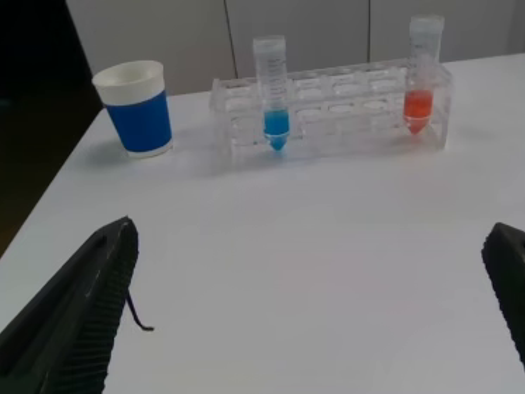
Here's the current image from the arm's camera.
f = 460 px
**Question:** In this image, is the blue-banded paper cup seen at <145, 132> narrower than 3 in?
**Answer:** yes

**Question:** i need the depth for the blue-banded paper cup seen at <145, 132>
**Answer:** 51.4 cm

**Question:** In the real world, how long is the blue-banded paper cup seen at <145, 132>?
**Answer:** 10.8 cm

